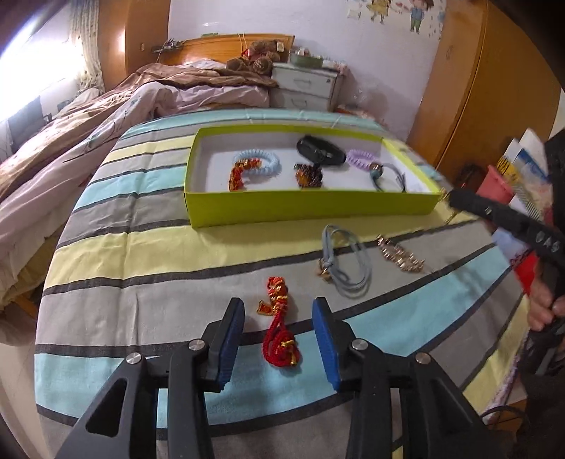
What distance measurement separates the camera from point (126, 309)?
0.372ft

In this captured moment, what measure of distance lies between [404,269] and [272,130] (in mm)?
229

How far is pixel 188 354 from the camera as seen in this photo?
68 mm

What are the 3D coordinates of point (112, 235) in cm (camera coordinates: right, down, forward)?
(-14.3, -1.0, 14.4)

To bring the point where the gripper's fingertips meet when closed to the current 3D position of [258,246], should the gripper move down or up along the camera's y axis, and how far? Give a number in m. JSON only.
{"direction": "up", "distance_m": 0.035}

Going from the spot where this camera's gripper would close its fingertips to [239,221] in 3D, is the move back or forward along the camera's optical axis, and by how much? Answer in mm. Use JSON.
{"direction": "forward", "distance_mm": 41}

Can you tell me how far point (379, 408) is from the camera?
0.147 feet

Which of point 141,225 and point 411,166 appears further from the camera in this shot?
point 411,166

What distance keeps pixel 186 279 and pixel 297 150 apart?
0.218m

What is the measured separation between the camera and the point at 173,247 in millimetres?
151

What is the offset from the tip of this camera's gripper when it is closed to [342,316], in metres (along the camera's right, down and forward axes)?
(0.041, 0.011, 0.004)

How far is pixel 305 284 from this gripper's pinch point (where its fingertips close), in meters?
0.026

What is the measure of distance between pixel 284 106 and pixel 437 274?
4.424 ft

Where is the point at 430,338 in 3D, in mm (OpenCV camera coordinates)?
(114, 69, 125)

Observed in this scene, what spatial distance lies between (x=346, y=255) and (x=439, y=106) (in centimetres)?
126.2

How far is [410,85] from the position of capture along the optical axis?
104.4 cm

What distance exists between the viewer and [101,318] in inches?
4.06

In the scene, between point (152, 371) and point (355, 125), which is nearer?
point (152, 371)

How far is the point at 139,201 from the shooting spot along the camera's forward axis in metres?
0.176

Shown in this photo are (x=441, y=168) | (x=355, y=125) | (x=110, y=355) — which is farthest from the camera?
(x=441, y=168)

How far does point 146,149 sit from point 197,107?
69.5cm

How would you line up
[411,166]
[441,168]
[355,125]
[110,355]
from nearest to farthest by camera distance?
[110,355], [411,166], [355,125], [441,168]

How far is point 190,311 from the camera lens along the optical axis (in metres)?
0.123

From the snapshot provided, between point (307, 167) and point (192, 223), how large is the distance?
0.121m

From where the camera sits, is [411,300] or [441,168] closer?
[411,300]

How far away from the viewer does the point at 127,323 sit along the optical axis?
0.353 feet

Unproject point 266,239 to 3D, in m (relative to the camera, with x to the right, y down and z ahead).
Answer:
(-0.011, -0.006, 0.169)
